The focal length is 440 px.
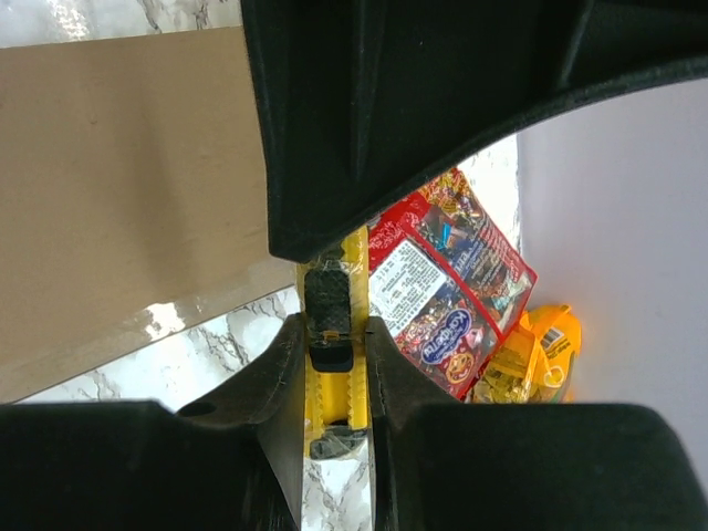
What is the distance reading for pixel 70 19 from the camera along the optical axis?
0.287 m

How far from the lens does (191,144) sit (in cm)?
28.1

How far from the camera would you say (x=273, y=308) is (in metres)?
0.398

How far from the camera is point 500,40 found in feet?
0.267

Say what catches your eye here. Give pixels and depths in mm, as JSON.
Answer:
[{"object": "red snack packet", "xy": [443, 299], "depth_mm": 447}, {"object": "orange packet", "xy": [531, 354], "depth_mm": 505}]

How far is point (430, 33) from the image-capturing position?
0.084 metres

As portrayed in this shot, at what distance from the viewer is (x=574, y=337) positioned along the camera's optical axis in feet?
1.763

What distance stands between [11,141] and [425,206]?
1.087 ft

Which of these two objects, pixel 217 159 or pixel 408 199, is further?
pixel 408 199

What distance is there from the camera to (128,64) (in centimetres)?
25.6

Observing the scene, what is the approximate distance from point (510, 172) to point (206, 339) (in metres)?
0.417

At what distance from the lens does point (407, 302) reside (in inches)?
17.26

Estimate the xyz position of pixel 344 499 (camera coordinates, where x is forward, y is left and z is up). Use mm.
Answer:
(64, 2, -34)

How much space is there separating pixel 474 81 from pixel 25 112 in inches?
10.03

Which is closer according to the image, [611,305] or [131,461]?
[131,461]

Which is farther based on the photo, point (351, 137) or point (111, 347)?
point (111, 347)

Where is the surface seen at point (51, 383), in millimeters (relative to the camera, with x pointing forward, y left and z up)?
(255, 181, -69)

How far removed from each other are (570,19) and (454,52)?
21 mm
